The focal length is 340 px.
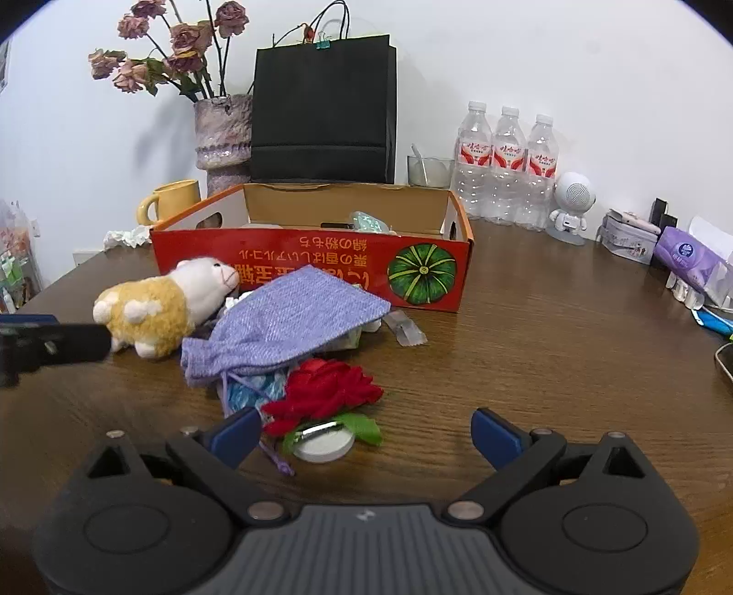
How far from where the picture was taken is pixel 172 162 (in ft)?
2.295

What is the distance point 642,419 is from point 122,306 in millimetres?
418

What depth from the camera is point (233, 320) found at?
0.218 meters

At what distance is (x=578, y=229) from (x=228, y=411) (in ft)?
2.134

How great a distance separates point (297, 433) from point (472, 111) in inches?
23.48

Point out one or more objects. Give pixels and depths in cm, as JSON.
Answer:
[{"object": "red cardboard box", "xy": [328, 250], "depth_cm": 29.0}, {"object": "rose", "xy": [328, 394], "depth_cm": 16.6}, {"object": "small white round disc", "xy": [323, 446], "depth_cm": 17.5}]

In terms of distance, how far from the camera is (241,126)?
540mm

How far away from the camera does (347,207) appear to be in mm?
488

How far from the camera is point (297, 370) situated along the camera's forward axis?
0.181 meters

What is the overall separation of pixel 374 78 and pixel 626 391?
53.9 cm

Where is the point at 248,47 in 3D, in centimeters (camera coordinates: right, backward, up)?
(-25.6, -51.0, 60.7)

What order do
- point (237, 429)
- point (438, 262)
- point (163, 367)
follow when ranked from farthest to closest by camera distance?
point (438, 262)
point (163, 367)
point (237, 429)

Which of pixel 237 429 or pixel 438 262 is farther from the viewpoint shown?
pixel 438 262

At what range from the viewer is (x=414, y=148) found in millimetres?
588

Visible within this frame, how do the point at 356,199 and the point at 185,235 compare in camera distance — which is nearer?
the point at 185,235

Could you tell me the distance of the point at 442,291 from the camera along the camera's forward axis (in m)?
0.298

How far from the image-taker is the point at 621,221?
19.32 inches

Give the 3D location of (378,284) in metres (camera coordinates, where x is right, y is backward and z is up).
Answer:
(0.009, -0.303, 0.040)
